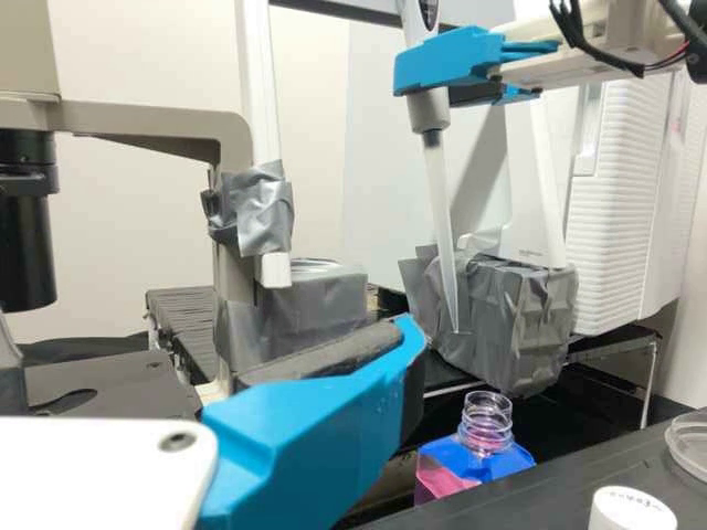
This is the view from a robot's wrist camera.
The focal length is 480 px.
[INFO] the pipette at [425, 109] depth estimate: 0.386 meters
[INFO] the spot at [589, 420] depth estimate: 0.733 meters
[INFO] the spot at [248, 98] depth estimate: 0.352 meters
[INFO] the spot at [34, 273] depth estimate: 0.303 meters
